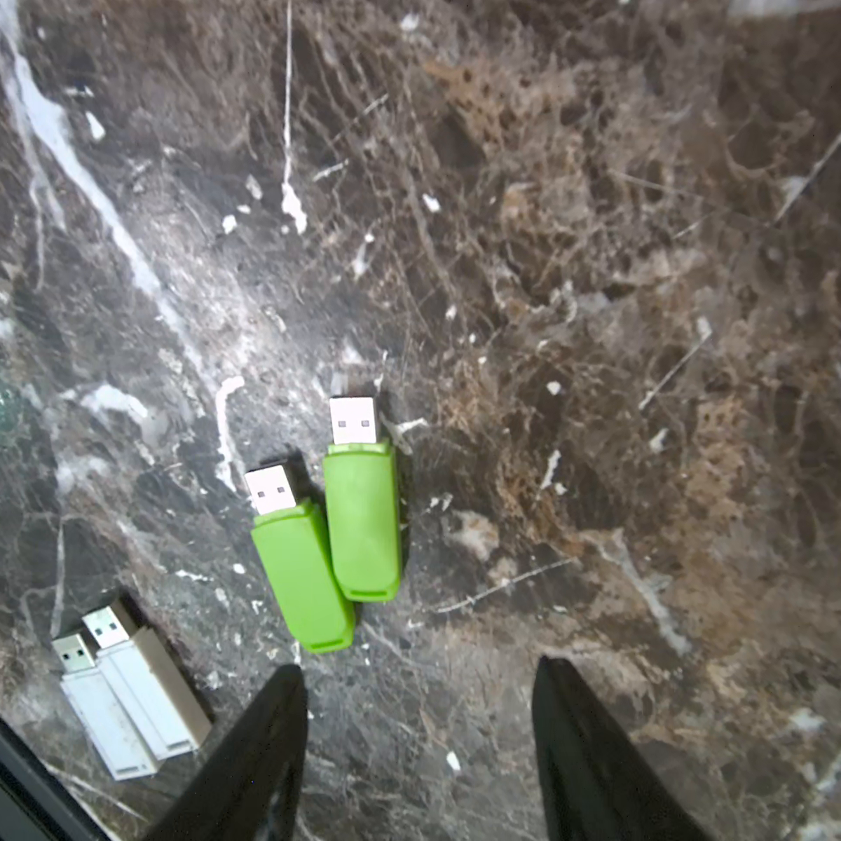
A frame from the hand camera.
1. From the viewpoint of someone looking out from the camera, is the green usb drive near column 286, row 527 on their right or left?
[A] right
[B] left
[B]
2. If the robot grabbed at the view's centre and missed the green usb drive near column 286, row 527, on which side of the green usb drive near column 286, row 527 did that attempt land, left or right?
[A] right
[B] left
[A]
